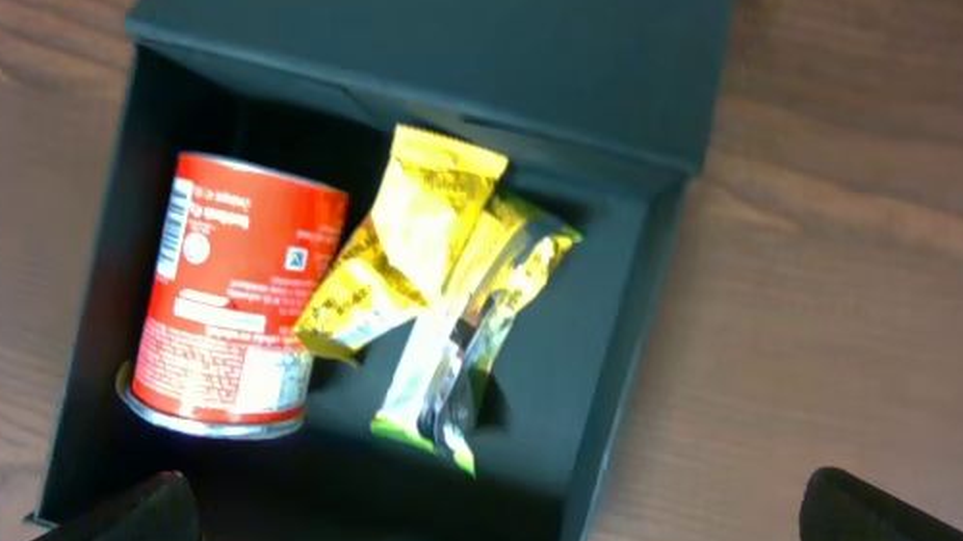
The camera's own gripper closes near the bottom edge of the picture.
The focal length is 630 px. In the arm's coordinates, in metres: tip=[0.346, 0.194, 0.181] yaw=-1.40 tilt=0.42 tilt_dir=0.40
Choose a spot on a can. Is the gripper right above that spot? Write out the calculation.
Can: at (253, 226)
Spot straight below the gripper: (533, 359)
Error right in the image: about -0.098 m
Error up in the image: about 0.054 m
Image right, in the arm's axes = (cos(yaw), sin(yaw)) = (cos(-1.40), sin(-1.40)) = (0.170, -0.985)
Image up, in the arm's axes = (-sin(yaw), cos(yaw)) = (0.985, 0.170)
Move = error right * image right + error up * image up = -0.098 * (0.170, -0.985) + 0.054 * (0.985, 0.170) = (0.037, 0.106) m
Target = tip + move = (0.346, 0.194) + (0.037, 0.106) = (0.383, 0.300) m
Length of the move = sqrt(0.037^2 + 0.106^2) = 0.112 m
Lined up (within 0.02 m)? 0.112 >= 0.02, so no
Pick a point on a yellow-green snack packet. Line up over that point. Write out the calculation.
Yellow-green snack packet: at (399, 257)
Spot straight below the gripper: (533, 359)
Error right in the image: about -0.052 m
Error up in the image: about 0.045 m
Image right, in the arm's axes = (cos(yaw), sin(yaw)) = (cos(-1.40), sin(-1.40)) = (0.170, -0.985)
Image up, in the arm's axes = (-sin(yaw), cos(yaw)) = (0.985, 0.170)
Move = error right * image right + error up * image up = -0.052 * (0.170, -0.985) + 0.045 * (0.985, 0.170) = (0.035, 0.059) m
Target = tip + move = (0.346, 0.194) + (0.035, 0.059) = (0.381, 0.253) m
Length of the move = sqrt(0.035^2 + 0.059^2) = 0.069 m
Already lined up (within 0.02 m)? 0.069 >= 0.02, so no
